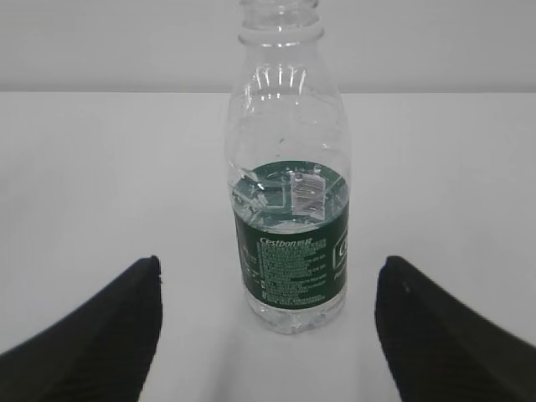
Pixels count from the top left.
From the fingertips, how far forward (along the gripper axis) is the bottle at (287, 136)? [centimetres] Number only. Answer: 6.6
Do we move right or left to line up with the bottle at (287, 136)? Answer: right
How far above or below the gripper's pointing line does the bottle at (287, 136) sit in the in-hand camera? [centimetres] Answer: up by 2.1
